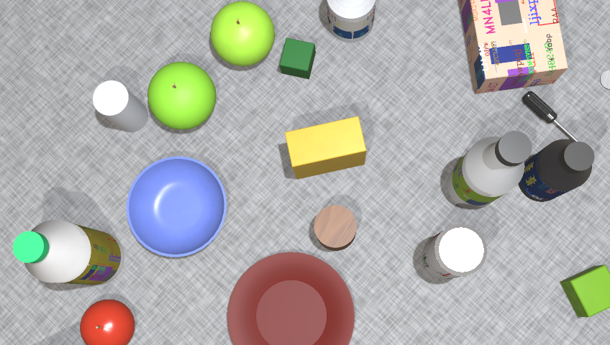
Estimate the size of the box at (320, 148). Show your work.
Real size ≈ 8.3 cm
Edges: (290, 155), (363, 139)
Apparent size = √((363 - 290)² + (155 - 139)²) = 75 px
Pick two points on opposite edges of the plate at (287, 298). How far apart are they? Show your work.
Real size ≈ 14.2 cm
Edges: (230, 298), (351, 298)
Apparent size = 351 - 230 = 121 px
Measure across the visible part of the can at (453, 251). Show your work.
Real size ≈ 5.1 cm
Edges: (440, 232), (469, 274)
Apparent size = √((469 - 440)² + (274 - 232)²) = 51 px
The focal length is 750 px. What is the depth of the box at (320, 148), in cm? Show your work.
Depth = focal length · real size / apparent size = 750 · 8.3 / 75 = 83.0 cm
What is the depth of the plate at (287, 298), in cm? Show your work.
Depth = focal length · real size / apparent size = 750 · 14.2 / 121 = 88.0 cm
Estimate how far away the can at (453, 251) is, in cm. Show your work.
Depth = focal length · real size / apparent size = 750 · 5.1 / 51 = 75.0 cm
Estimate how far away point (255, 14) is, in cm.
88.8
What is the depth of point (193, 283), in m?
0.91
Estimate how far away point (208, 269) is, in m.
0.91
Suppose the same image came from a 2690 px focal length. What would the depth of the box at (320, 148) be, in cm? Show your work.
Depth = focal length · real size / apparent size = 2690 · 8.3 / 75 = 297.7 cm
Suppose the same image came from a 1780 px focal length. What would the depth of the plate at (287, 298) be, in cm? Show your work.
Depth = focal length · real size / apparent size = 1780 · 14.2 / 121 = 208.9 cm
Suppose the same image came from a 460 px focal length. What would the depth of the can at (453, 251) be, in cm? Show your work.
Depth = focal length · real size / apparent size = 460 · 5.1 / 51 = 46.0 cm
